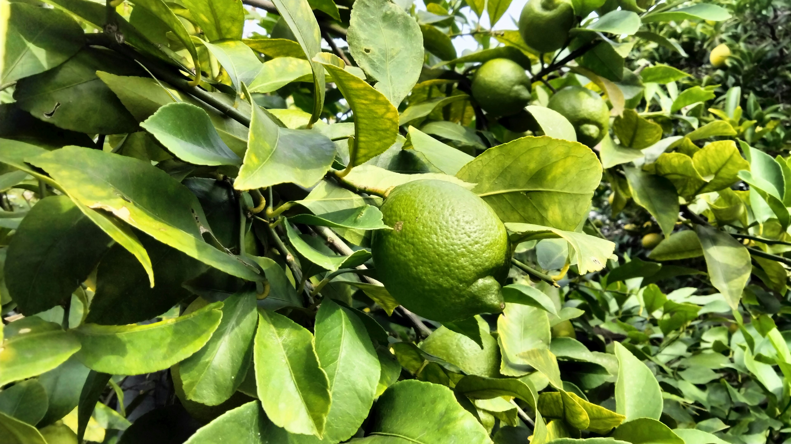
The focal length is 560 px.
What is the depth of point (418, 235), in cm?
26.4
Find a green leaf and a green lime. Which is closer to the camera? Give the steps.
Green leaf: pixel (139, 200), depth ≈ 23.3 cm
Green lime: pixel (442, 251), depth ≈ 26.2 cm
Comparison: 23.3 < 26.2
Answer: green leaf
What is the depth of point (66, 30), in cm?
27.2
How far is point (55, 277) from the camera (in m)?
0.249
